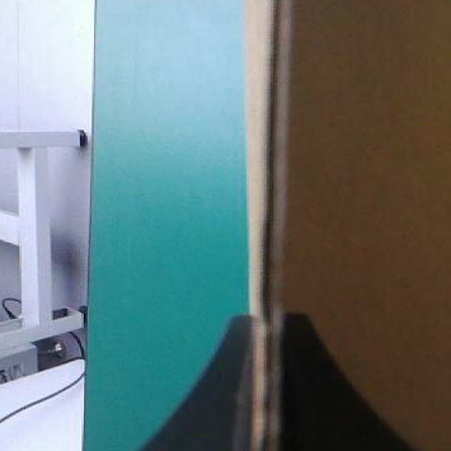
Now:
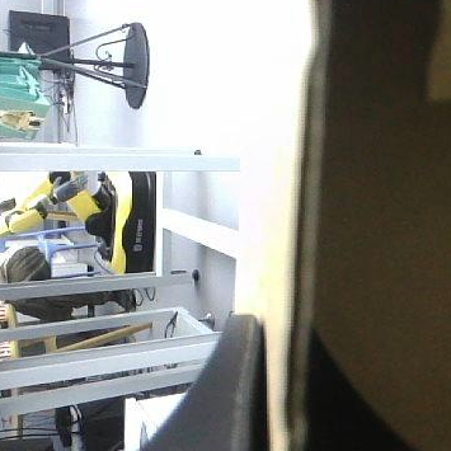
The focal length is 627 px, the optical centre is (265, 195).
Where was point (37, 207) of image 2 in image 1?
out of view
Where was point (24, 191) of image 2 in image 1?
out of view
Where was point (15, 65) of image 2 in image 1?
out of view
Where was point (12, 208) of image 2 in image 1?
out of view
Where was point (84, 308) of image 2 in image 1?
out of view
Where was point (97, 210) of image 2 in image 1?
out of view
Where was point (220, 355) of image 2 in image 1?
on the gripper
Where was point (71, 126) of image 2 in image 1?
out of view
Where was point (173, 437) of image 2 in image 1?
on the gripper
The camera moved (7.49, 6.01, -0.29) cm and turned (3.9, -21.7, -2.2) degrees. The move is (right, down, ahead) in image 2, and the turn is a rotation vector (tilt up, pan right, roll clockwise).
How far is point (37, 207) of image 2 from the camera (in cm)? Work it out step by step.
Match in image 1: out of view, so can't triangulate
Depth ≈ 311.4 cm
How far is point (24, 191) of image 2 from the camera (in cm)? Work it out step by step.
Match in image 1: out of view, so can't triangulate
Depth ≈ 321.7 cm
